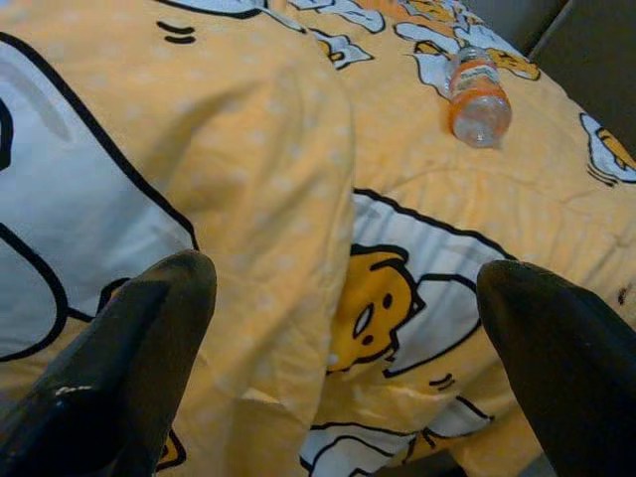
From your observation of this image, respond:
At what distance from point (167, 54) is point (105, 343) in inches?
9.31

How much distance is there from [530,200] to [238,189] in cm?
29.5

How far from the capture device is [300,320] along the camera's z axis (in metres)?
0.26

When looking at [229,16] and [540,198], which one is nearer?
[229,16]

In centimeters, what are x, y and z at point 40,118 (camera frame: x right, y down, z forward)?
(-15.6, -6.6, 22.6)

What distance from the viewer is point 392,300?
0.33m

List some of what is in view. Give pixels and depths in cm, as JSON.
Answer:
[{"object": "bottle", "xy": [477, 92], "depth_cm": 40.2}]

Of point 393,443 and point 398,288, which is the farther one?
point 393,443

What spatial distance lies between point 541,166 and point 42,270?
460 mm

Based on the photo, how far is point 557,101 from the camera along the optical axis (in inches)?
23.97

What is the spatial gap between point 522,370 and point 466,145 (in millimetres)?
353

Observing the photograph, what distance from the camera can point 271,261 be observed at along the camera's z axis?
246mm

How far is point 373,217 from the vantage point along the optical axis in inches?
12.17

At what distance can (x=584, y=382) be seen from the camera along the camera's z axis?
65mm

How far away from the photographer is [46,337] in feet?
0.84

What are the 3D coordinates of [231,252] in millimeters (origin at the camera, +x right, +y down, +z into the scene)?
(-52, 10, 242)

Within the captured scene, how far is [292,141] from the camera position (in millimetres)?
261

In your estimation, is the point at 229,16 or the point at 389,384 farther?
the point at 389,384
